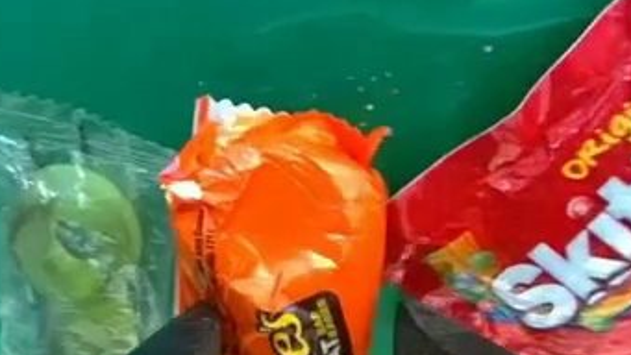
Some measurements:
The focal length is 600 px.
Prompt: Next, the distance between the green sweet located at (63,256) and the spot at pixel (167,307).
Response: roughly 22 mm

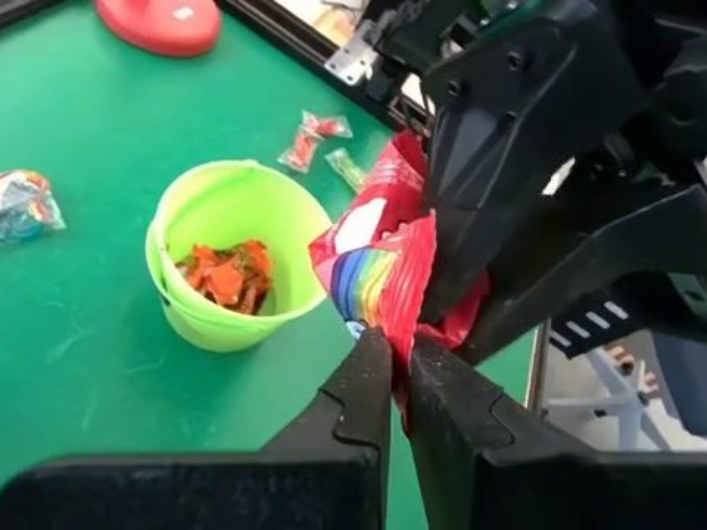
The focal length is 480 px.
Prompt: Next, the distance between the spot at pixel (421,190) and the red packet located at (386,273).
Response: roughly 33 mm

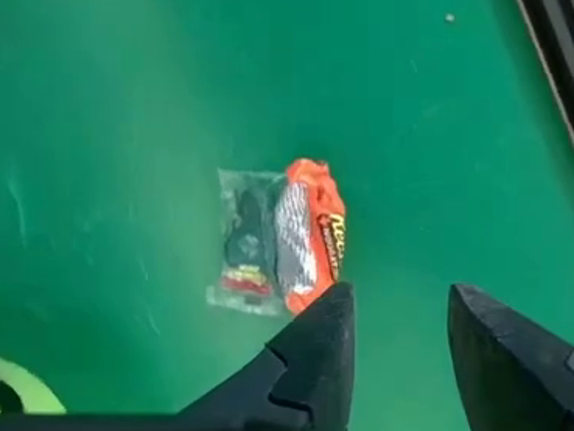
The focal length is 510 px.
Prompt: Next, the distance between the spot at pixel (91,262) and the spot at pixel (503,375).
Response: roughly 239 mm

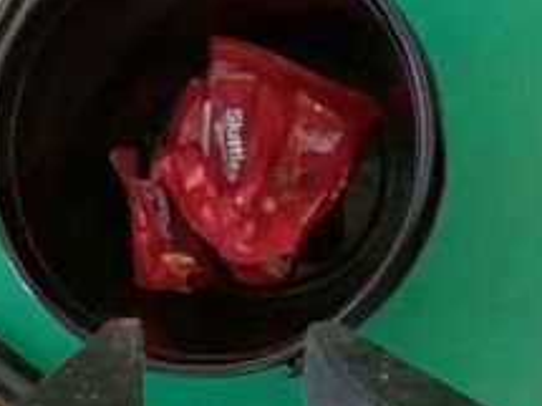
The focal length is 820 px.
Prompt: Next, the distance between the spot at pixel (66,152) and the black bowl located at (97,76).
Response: roughly 33 mm

